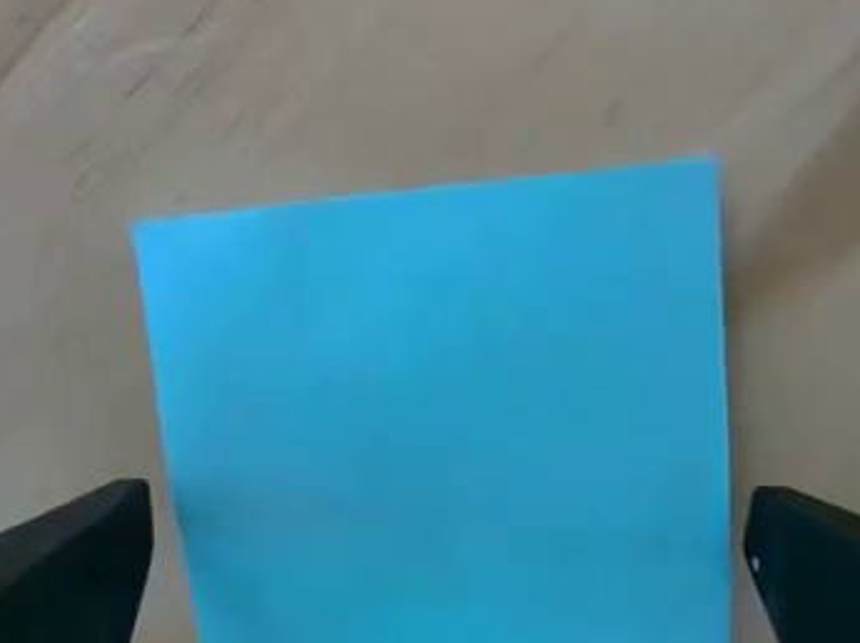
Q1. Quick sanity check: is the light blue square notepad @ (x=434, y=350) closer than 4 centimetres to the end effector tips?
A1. yes

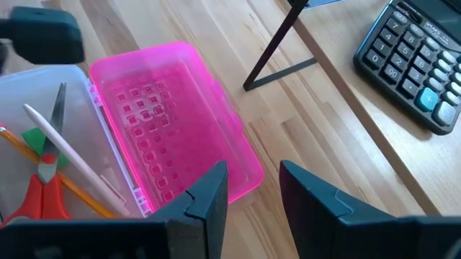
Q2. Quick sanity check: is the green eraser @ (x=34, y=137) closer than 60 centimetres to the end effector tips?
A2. yes

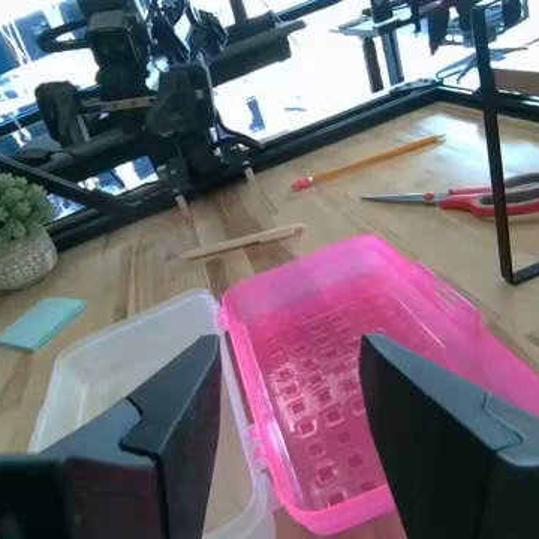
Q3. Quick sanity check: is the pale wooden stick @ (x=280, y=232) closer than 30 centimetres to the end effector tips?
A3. no

